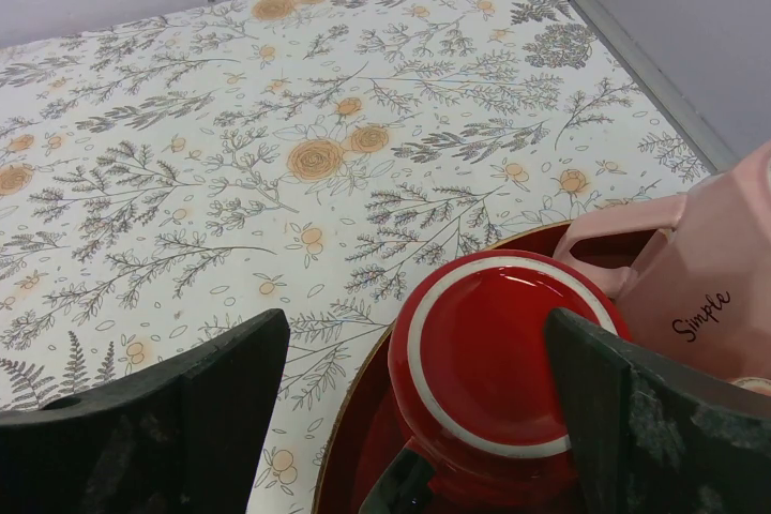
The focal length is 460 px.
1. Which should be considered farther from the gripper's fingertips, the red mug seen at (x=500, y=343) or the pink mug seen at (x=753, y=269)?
The pink mug.
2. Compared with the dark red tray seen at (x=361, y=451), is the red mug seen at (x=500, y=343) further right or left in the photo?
Right.
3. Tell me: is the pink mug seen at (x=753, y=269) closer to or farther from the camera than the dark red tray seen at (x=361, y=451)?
Closer.
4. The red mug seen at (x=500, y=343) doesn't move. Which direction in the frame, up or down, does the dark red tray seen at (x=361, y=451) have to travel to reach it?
Up.
